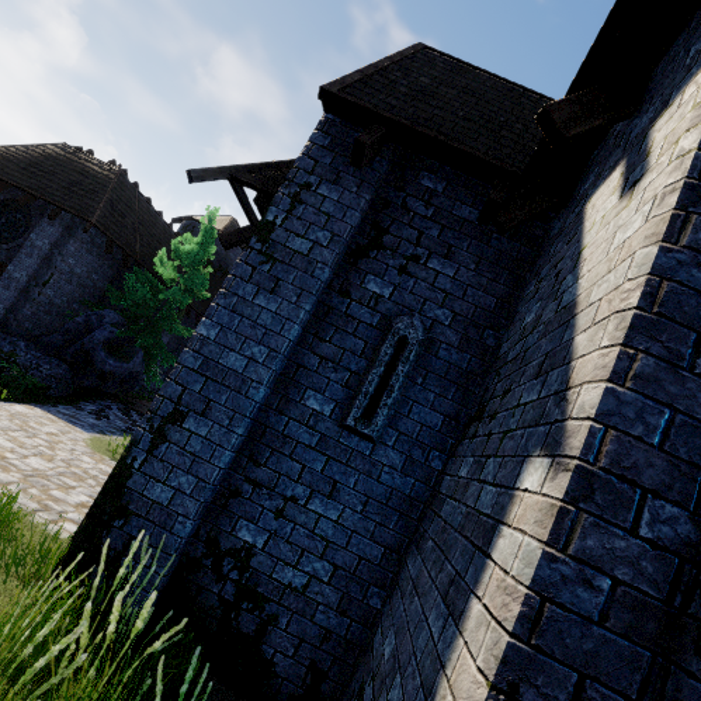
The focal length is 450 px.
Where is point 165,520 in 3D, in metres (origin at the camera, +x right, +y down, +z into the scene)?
(-1.81, 1.68, 4.51)

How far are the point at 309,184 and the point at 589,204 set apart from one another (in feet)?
9.91

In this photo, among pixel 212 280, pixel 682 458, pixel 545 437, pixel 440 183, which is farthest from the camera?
pixel 212 280

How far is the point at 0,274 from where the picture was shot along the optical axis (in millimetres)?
18836

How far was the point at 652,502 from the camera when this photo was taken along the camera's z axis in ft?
5.72

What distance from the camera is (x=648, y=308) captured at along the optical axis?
1.95m

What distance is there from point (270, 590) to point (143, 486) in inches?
64.4

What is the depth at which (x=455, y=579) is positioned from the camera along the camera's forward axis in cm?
256

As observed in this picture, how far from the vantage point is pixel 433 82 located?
6479mm

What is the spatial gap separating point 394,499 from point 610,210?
10.8 ft

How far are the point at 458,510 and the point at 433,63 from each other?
23.2ft

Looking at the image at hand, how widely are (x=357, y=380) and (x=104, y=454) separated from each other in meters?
8.10

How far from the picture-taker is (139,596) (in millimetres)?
4354

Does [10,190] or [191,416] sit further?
[10,190]

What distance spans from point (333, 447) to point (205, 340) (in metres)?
1.78

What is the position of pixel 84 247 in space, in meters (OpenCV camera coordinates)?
(-10.86, -4.19, 19.49)

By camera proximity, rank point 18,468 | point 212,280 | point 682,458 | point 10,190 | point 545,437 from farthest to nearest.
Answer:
point 212,280 → point 10,190 → point 18,468 → point 545,437 → point 682,458

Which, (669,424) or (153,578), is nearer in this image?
(669,424)

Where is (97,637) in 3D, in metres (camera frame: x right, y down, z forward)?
(-1.89, 2.16, 3.45)

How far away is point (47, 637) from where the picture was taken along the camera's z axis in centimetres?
361

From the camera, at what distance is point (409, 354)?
4.93 meters

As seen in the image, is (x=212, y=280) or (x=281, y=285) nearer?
(x=281, y=285)

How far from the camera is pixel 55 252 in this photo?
741 inches
